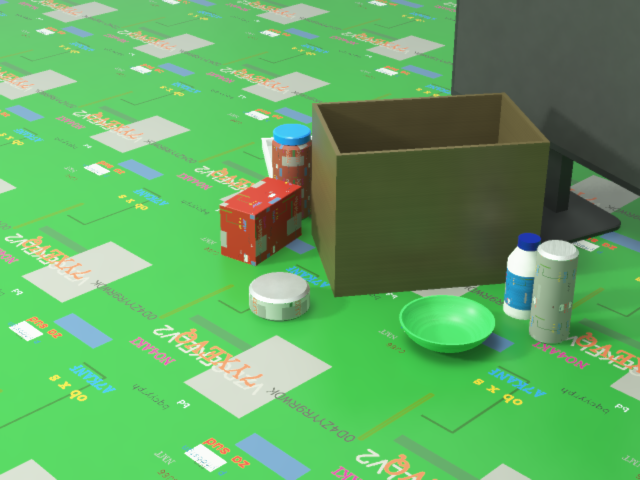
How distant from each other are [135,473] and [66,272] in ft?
1.61

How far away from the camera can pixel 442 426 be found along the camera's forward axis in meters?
1.37

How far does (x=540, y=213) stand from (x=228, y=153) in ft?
2.23

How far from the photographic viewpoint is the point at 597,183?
1989mm

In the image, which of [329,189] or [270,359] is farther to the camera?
[329,189]

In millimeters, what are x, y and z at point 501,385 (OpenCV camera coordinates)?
(229, 183, 1443)

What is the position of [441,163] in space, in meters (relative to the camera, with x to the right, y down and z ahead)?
(0.166, -0.105, 1.567)

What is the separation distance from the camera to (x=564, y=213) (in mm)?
1860

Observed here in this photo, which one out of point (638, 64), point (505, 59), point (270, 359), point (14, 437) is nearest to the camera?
point (14, 437)

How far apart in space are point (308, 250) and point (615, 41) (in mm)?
547

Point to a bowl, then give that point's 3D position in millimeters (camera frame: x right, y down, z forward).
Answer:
[447, 323], at (174, 114, 1566)

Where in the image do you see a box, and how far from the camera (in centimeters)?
(260, 220), 169.2 centimeters

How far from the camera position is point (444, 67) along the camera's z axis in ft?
8.30

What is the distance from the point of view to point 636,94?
1.62 m

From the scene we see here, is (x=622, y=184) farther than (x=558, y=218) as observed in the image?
No

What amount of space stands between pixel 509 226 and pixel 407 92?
0.81 m

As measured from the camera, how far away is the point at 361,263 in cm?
161.8

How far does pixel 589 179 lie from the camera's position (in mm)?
2004

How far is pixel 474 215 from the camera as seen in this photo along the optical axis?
1.61 meters
